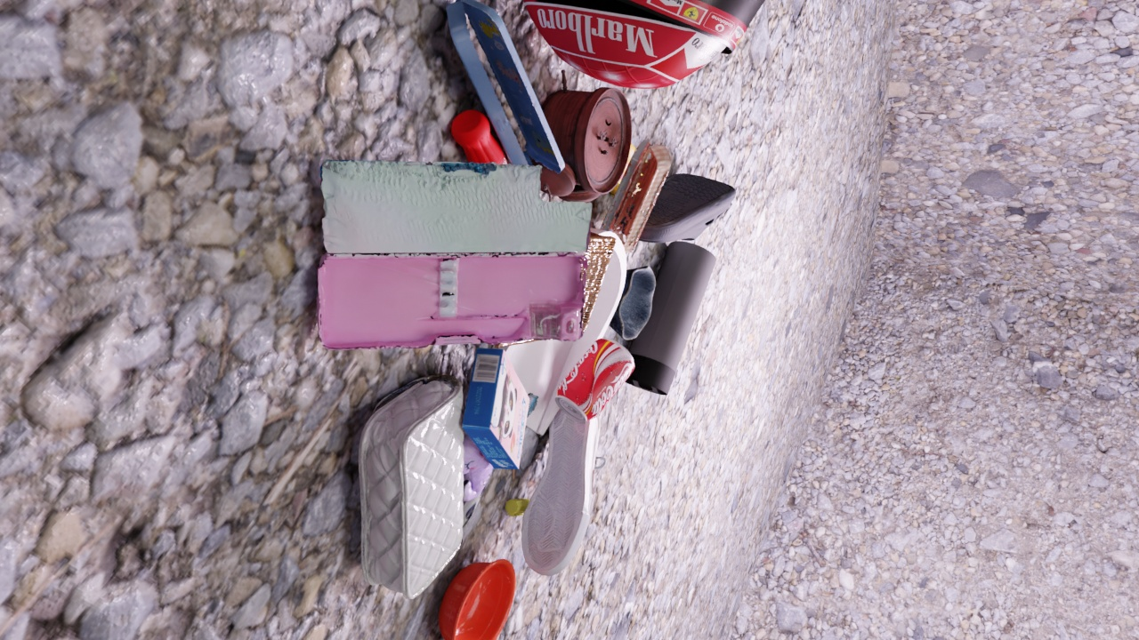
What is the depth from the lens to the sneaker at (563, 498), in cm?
109.0
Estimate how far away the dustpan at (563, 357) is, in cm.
102.6
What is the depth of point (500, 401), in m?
0.863
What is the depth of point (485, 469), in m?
0.972
